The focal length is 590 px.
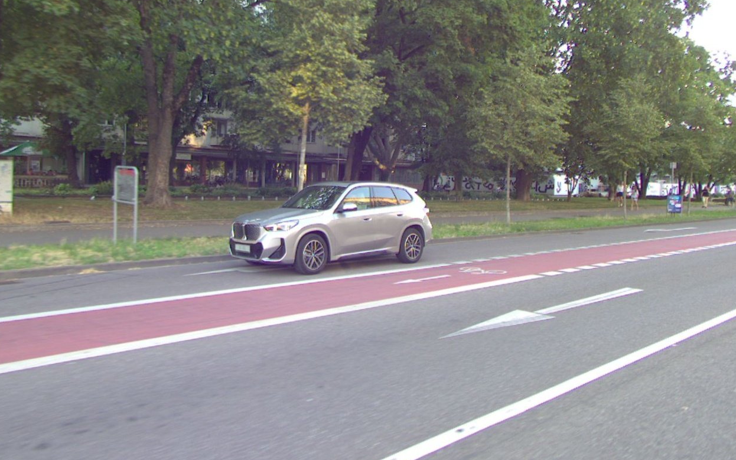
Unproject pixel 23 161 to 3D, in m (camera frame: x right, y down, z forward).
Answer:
(-26.09, -4.95, 41.95)

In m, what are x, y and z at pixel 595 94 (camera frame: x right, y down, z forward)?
(11.79, -6.85, 31.67)

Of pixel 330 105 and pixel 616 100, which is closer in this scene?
pixel 330 105

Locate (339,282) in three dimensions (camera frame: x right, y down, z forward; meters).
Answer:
(-0.45, 0.77, 9.12)

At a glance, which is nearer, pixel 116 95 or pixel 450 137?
pixel 116 95

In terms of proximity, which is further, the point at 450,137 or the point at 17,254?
the point at 450,137

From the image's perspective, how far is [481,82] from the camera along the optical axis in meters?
25.5

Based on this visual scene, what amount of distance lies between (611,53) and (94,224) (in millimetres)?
28373

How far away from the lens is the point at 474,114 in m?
24.5

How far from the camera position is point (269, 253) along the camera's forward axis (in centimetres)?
997

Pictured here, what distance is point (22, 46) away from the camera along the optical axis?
1221cm

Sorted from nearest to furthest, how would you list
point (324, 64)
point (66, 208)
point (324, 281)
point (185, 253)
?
point (324, 281) → point (185, 253) → point (324, 64) → point (66, 208)

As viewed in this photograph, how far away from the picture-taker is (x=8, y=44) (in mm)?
13534

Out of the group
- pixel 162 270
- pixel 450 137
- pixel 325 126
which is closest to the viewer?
pixel 162 270

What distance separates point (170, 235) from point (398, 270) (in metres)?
6.36

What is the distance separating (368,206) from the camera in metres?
11.2

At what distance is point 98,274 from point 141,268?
957 millimetres

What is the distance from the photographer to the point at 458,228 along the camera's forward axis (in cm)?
1946

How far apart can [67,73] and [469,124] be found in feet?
55.2

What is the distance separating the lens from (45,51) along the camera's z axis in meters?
12.2

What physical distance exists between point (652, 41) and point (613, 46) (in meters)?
3.49

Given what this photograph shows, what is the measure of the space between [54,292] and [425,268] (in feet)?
20.4

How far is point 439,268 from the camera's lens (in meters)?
10.9
